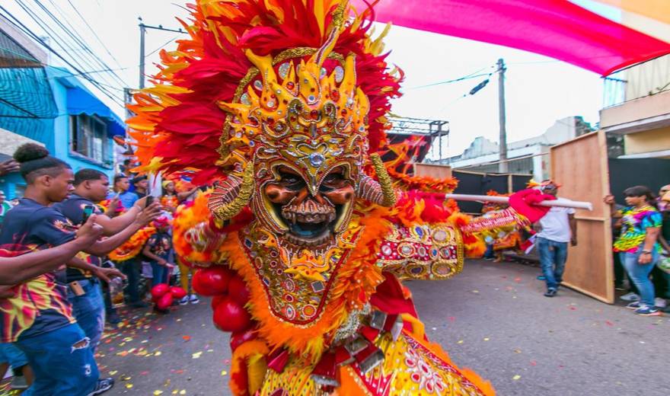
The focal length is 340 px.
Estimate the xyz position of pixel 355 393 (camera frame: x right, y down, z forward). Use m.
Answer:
(0.08, 0.76, 1.34)

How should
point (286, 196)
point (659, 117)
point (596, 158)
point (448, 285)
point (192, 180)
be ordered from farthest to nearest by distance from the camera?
point (659, 117)
point (448, 285)
point (596, 158)
point (192, 180)
point (286, 196)

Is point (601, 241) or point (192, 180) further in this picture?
point (601, 241)

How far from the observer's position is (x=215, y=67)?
1.35 meters

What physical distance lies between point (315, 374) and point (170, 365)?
8.26 feet

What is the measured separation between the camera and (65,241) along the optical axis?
6.78 feet

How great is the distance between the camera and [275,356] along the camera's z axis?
153 centimetres

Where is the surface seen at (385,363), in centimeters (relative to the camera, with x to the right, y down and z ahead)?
(20, 67, 139)

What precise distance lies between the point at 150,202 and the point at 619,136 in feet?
43.0

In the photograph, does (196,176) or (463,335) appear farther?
(463,335)

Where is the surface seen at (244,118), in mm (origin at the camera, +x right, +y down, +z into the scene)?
(-346, -305, 1319)

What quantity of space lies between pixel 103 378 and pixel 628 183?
8265 millimetres

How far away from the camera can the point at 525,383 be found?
9.18 feet

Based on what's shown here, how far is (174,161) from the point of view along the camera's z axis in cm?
150

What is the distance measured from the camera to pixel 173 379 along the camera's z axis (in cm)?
300

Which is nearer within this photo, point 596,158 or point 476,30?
point 476,30

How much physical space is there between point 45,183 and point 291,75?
1.86m

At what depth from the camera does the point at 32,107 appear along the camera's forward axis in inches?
324

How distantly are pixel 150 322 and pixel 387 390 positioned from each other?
4.14m

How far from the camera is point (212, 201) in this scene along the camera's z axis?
1391 mm

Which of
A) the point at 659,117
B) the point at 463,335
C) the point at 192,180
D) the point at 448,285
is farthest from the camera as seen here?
the point at 659,117

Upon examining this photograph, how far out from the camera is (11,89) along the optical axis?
24.1 ft

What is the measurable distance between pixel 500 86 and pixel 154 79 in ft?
43.0
